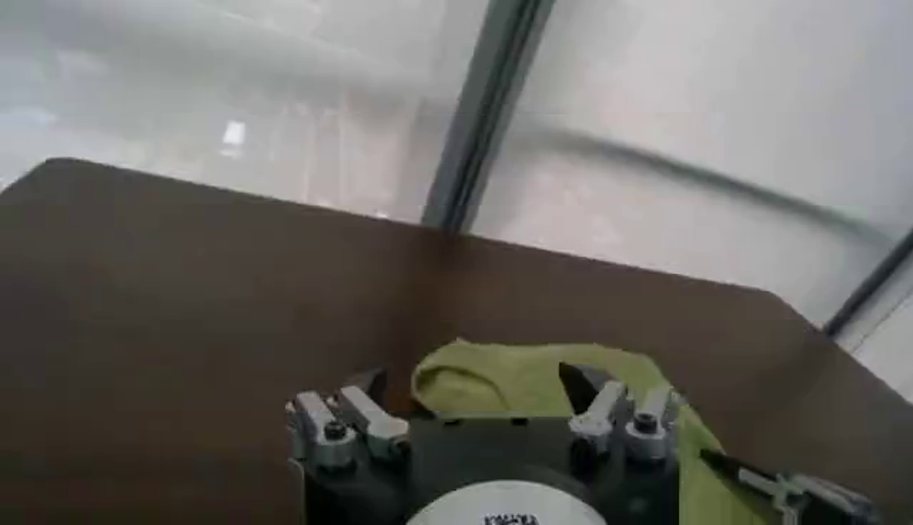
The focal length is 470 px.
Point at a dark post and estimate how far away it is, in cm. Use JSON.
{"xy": [478, 107], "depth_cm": 79.9}
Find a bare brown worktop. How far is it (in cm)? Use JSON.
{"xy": [186, 314], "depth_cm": 40.9}
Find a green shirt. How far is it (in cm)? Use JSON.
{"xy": [528, 378], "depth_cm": 43.1}
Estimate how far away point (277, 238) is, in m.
0.54
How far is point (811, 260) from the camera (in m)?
1.11
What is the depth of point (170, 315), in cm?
40.2
